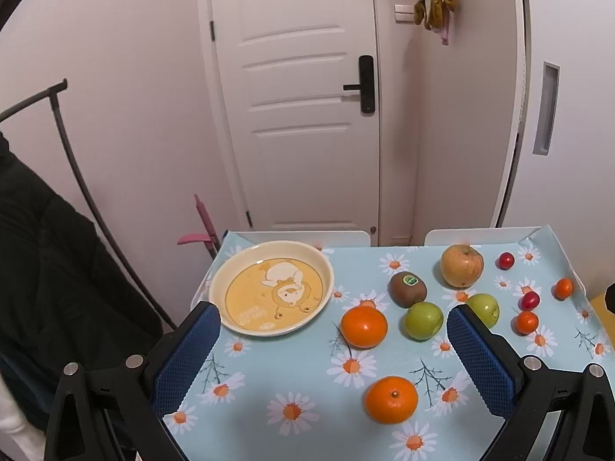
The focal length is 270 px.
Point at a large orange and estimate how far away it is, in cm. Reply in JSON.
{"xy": [391, 398], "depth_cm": 23.1}
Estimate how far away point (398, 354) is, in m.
0.319
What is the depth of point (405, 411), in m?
0.223
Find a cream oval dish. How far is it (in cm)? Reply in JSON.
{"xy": [268, 290], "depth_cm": 42.1}
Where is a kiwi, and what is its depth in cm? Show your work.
Position in the image: (406, 288)
Edge pixels: (390, 296), (421, 280)
Apparent size = sqrt((421 - 390)^2 + (296 - 280)^2) = 35 px
Real size ≈ 5.2 cm
Distance from the camera = focal length * real size / apparent size = 270 * 5.2 / 35 = 40.1 cm
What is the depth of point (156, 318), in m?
0.570
